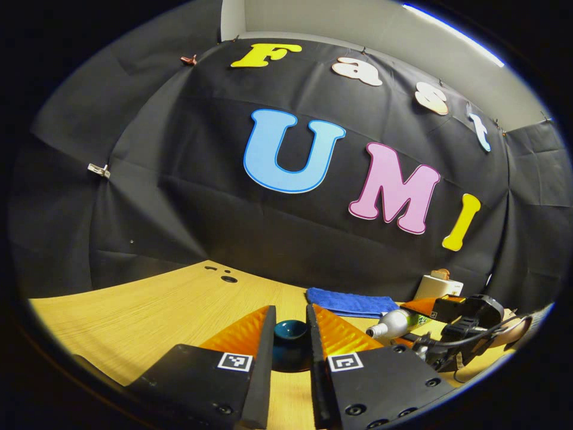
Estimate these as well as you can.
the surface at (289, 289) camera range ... 61.2 centimetres
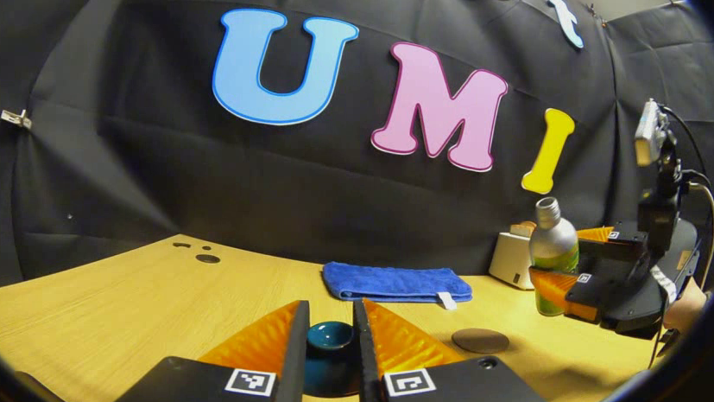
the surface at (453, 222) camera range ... 69.9 centimetres
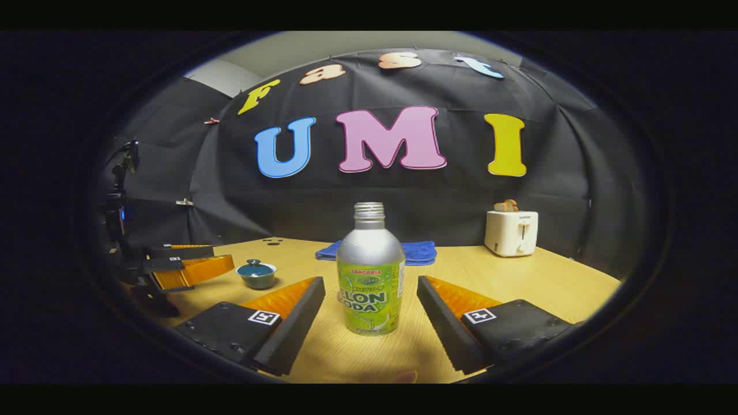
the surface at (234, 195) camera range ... 85.9 centimetres
